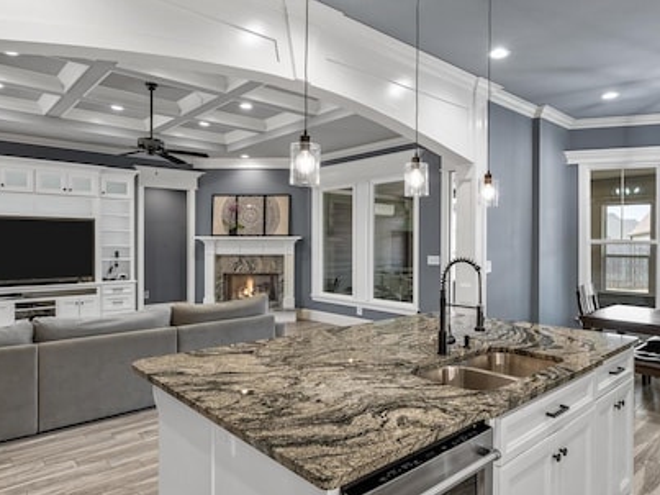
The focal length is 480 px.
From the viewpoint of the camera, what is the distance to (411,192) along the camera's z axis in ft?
9.84

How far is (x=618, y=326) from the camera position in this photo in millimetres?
3891

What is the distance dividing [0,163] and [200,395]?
6.71 metres

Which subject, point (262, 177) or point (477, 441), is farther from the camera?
point (262, 177)

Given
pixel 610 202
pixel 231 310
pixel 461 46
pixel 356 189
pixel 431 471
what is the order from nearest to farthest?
pixel 431 471, pixel 461 46, pixel 231 310, pixel 610 202, pixel 356 189

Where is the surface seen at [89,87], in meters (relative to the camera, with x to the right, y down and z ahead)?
(-2.32, -1.56, 4.90)

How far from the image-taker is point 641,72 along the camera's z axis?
4236mm

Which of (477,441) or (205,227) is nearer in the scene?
(477,441)

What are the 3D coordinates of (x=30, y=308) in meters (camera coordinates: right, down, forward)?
(-4.05, 0.84, 6.98)

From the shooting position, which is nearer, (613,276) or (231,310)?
(231,310)

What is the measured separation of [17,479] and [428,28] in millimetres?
3990

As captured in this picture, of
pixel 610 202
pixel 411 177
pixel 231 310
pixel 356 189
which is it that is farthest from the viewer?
pixel 356 189

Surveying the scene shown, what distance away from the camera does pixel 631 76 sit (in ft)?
14.2

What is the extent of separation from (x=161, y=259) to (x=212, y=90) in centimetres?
450

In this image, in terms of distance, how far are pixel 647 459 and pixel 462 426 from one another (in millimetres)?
2438

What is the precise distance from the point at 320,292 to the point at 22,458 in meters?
5.24

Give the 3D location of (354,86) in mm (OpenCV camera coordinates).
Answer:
(195, -1207, 3581)

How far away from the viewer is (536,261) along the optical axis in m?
5.54

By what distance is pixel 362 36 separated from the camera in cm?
358

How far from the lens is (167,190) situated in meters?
8.66

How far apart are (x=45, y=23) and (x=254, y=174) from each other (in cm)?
620

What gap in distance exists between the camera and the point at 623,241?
5.91 meters

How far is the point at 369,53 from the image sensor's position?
369 centimetres
